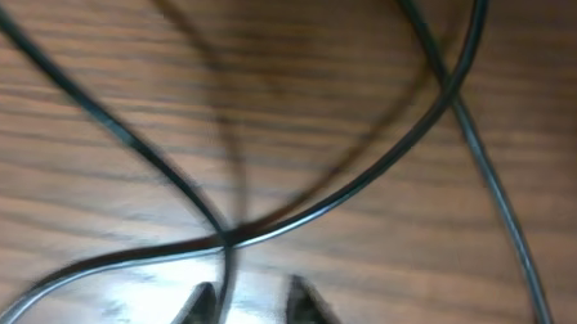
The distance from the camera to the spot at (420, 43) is 16 cm.
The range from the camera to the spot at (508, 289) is 18 cm.
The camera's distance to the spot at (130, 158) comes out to 16 cm.
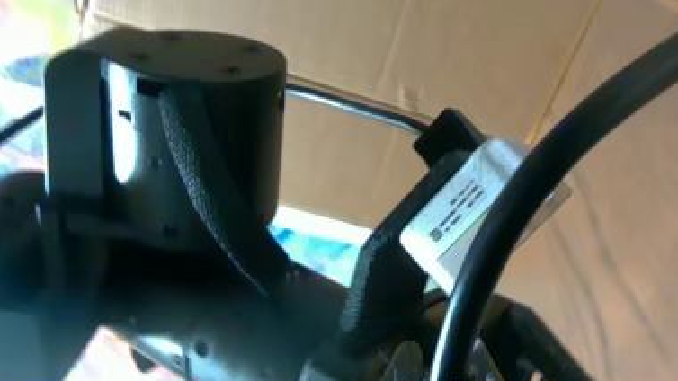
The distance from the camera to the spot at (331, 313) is 20 cm.
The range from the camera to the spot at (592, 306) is 49 cm.
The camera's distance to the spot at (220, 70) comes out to 19 cm.
